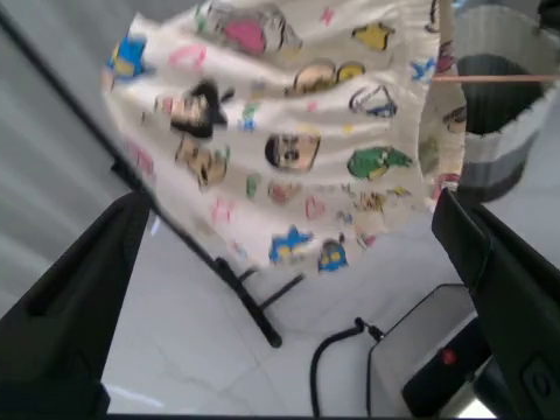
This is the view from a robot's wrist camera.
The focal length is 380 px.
line length point (467, 56) to point (428, 373) (millimetres)	1031
point (467, 56) range from camera (millimetres)	1283
point (323, 300) z-depth (millimetres)	1248
range to point (8, 237) (millimetres)	1267
point (445, 333) depth value (millimetres)	855
closest between point (499, 50) and point (428, 373)	point (428, 373)
measured depth of point (232, 376) (millimetres)	1194
